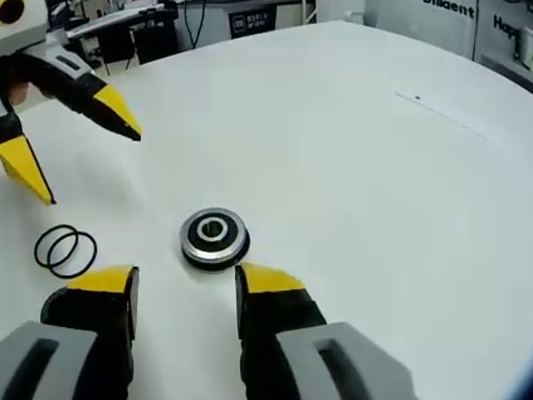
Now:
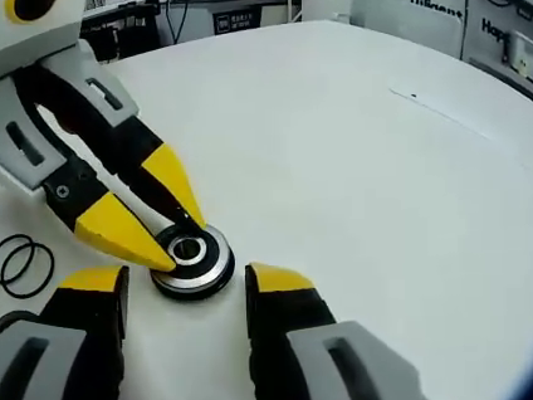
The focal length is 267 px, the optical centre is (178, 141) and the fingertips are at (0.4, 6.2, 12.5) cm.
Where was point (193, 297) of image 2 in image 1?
[216, 267]
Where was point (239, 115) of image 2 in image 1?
[253, 119]
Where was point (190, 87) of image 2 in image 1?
[209, 92]
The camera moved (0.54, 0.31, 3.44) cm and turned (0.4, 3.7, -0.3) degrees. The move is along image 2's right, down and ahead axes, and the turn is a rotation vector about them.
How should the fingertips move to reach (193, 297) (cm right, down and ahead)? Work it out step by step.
Same point in image 1: (216, 267)
Lens distortion: too large to triangulate
Depth by eye ≈ 11.4 cm
Right of the camera ≈ 0.7 cm
Down from the camera ≈ 7.6 cm
From the fingertips = (right, down, depth) - fingertips = (0.7, 7.6, 11.4) - (0.4, 6.2, 12.5) = (0.3, 1.4, -1.1) cm
Between the fingers? maybe
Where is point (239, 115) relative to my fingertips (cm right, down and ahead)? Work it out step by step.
Same point in image 1: (253, 119)
Lens distortion: small
With the camera's turn undone = (253, 119) rotated by (-0.4, -3.7, 0.3) degrees = (235, 122)
Shift in y = 122 - 115 = 7 px, too small to triangulate
Depth by eye ≈ 27.3 cm
Right of the camera ≈ 6.4 cm
Down from the camera ≈ -2.8 cm
From the fingertips = (right, down, depth) - fingertips = (6.4, -2.8, 27.3) - (0.4, 6.2, 12.5) = (6.0, -9.0, 14.8) cm
Between the fingers? no
